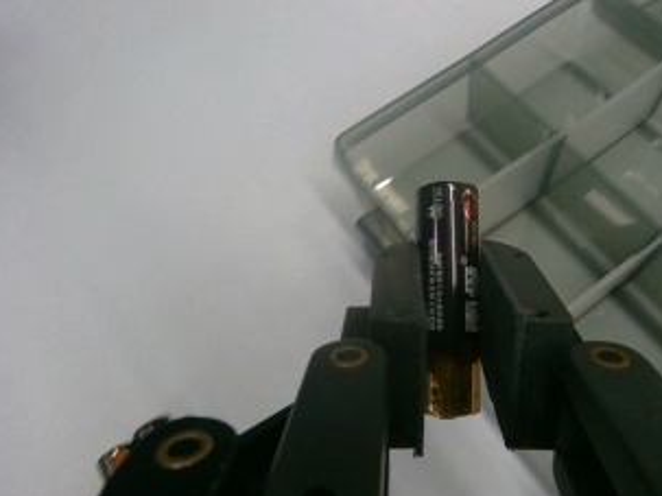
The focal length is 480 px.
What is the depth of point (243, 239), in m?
0.208
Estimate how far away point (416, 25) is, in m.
0.245
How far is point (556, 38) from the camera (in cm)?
20.6
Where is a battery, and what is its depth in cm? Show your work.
Location: (446, 199)
Opposite edges: (445, 182), (455, 415)
Apparent span = √((455 - 445)² + (415 - 182)²) = 233 px
True span ≈ 4.6 cm
Depth = focal length · true span / apparent span = 480 · 4.6 / 233 = 9.5 cm
